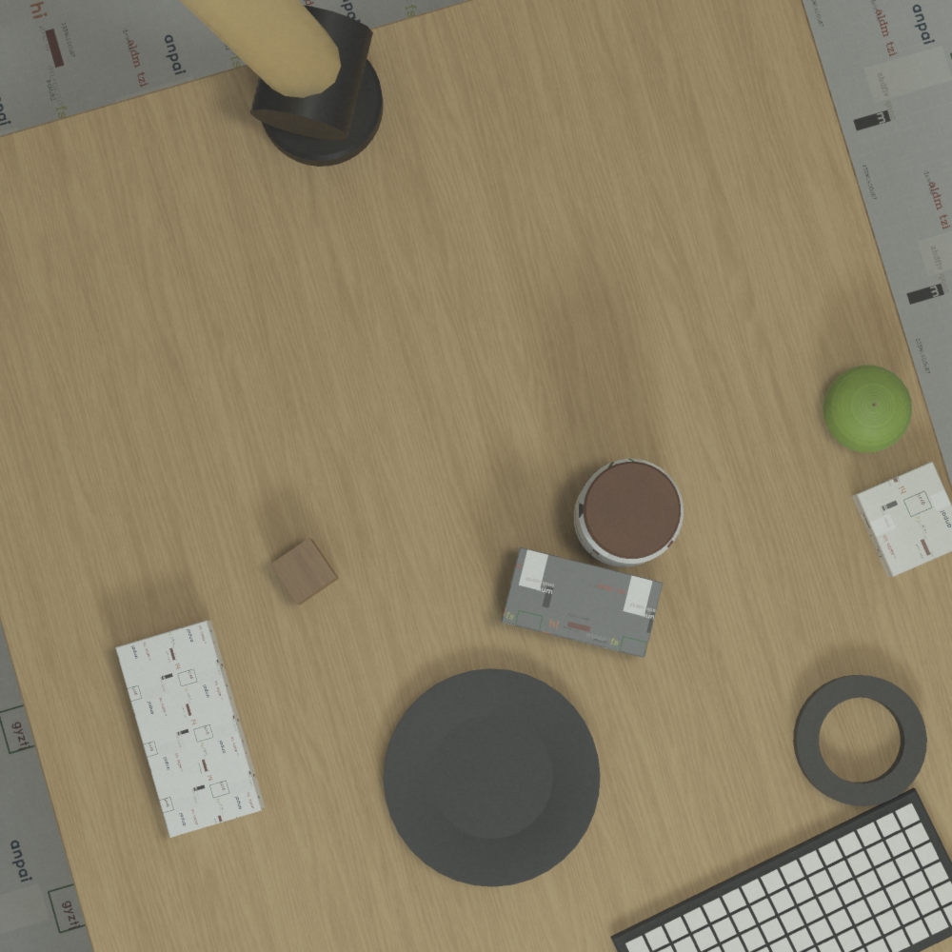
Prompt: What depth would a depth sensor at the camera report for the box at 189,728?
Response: The box at 189,728 lies at roughly 7.0 ft from the camera.

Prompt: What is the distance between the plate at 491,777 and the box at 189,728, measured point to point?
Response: A string stretched from the plate at 491,777 to the box at 189,728 would measure 0.9 ft.

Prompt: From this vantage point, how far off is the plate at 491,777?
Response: Looking through the camera, the plate at 491,777 is about 7.1 ft away.

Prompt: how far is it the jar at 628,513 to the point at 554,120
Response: The distance separating the jar at 628,513 and the point at 554,120 is roughly 1.3 ft.

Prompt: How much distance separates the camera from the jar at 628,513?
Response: The range from the camera to the jar at 628,513 is 6.7 ft.

